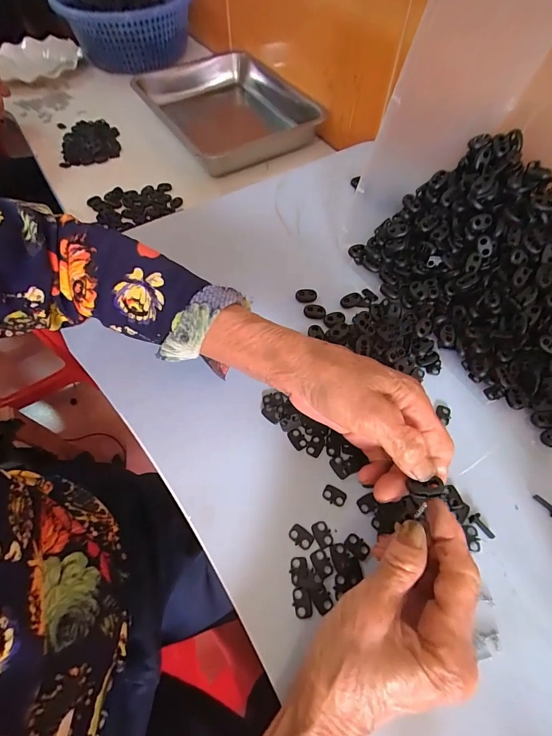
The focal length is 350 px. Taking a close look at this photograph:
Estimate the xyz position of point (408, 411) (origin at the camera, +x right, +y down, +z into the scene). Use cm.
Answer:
(8.5, 2.8, 22.7)

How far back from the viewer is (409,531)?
8.39 inches

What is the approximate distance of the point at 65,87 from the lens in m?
0.733

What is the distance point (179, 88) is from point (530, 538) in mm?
923

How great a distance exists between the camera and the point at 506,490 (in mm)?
286

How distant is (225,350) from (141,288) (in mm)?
74

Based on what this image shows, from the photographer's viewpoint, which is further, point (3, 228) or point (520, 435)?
point (520, 435)

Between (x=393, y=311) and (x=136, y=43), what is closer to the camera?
(x=393, y=311)

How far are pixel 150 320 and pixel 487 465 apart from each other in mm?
295

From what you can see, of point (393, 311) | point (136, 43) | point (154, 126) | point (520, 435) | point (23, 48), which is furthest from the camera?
point (23, 48)

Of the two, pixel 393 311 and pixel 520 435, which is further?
pixel 393 311

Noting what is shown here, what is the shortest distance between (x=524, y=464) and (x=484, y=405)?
55 millimetres

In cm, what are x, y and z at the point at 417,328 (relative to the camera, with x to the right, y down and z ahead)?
(13.5, -3.7, 33.8)

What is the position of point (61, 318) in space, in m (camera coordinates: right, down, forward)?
(-0.183, -0.042, 0.303)

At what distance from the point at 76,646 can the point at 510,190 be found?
53.6cm

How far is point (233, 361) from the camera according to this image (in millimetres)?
261

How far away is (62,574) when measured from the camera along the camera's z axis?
0.984 feet

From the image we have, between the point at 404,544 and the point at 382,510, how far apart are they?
67 millimetres

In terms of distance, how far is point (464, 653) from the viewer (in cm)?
17.6

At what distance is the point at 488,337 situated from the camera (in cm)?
33.0

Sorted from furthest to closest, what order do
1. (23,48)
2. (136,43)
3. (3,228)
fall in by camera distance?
1. (23,48)
2. (136,43)
3. (3,228)

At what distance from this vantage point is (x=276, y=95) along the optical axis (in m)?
0.735

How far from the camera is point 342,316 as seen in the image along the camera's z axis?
360 mm
